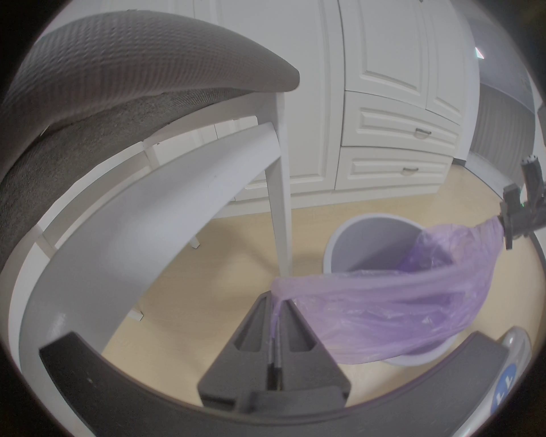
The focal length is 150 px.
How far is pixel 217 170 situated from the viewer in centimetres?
8.4

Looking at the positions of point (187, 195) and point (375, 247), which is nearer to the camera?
point (187, 195)

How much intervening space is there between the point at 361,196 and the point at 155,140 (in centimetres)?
75.7

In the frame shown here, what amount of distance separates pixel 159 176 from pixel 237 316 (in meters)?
0.391

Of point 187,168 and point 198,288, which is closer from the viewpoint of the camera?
point 187,168

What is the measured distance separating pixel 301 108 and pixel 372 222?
1.219 feet

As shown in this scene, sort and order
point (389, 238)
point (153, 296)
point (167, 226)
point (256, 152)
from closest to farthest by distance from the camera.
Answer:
point (167, 226), point (256, 152), point (389, 238), point (153, 296)

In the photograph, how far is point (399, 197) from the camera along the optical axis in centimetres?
62.4

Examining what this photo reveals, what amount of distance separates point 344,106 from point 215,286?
680 millimetres

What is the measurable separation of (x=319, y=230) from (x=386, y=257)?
0.292m

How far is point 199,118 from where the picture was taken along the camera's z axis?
0.162 metres

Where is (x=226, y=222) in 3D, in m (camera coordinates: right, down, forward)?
(-0.201, 0.014, 0.618)

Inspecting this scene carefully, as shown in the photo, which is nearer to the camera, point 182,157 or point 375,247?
point 182,157

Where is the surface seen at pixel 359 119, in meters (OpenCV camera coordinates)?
(0.285, -0.328, 0.381)

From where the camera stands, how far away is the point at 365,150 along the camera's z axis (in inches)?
18.10

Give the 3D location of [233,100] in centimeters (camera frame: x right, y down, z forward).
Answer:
(-4.3, -12.9, 13.2)

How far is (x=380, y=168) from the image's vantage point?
50.9 cm

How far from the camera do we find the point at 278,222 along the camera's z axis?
0.759 feet

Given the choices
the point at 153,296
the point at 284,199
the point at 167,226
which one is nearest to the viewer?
the point at 167,226

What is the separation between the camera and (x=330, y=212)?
1.968 ft

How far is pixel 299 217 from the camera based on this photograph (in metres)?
0.596

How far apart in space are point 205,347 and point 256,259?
0.291 m

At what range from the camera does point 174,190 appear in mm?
61
